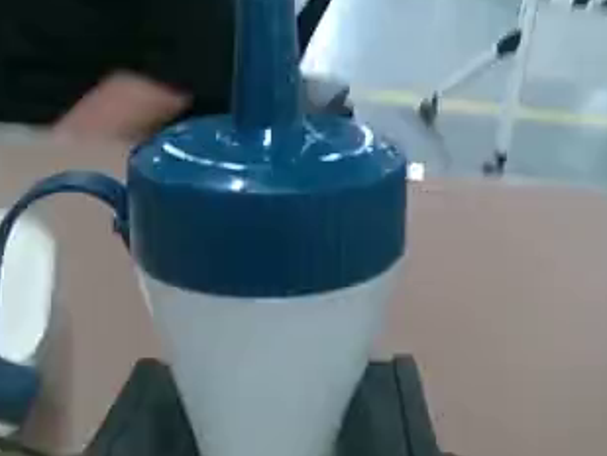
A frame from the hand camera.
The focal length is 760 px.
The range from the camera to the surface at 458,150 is 2.614 metres.
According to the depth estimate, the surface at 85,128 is 0.886 metres from the camera.
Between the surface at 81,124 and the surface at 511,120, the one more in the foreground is the surface at 81,124.
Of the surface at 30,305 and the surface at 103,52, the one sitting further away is the surface at 103,52.
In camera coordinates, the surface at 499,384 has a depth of 0.478 metres.
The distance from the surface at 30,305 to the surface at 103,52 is 0.608 metres.
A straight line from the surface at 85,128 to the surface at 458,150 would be 1.908 metres long.
